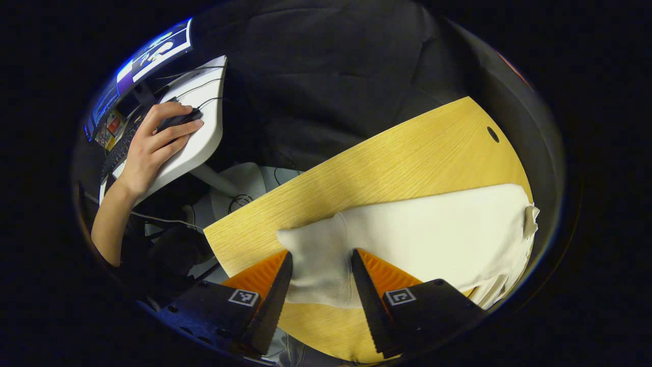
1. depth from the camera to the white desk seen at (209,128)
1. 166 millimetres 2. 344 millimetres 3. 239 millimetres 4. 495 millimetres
1
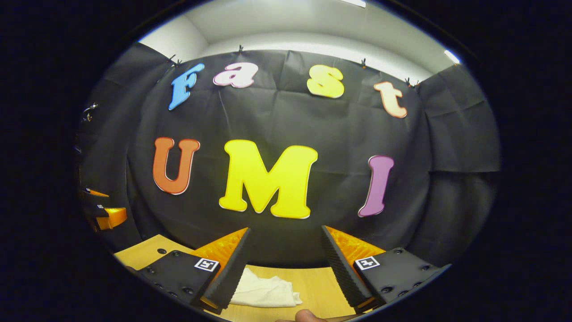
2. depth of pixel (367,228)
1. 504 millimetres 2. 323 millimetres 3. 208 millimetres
1
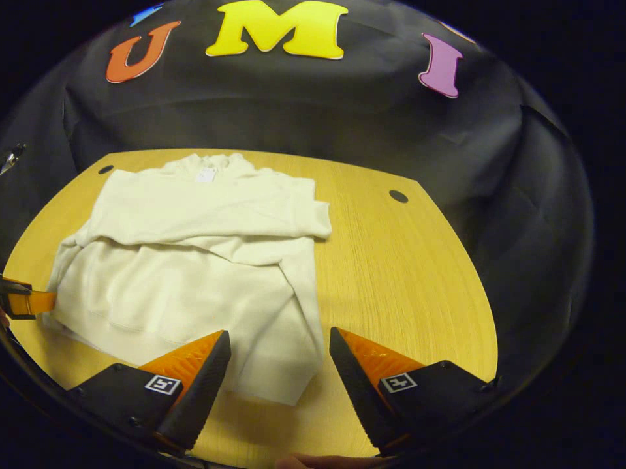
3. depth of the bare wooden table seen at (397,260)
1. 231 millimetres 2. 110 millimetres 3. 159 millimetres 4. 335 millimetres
4
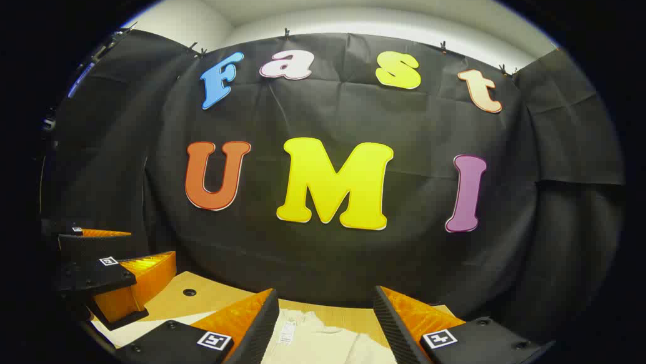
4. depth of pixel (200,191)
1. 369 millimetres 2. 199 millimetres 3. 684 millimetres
3
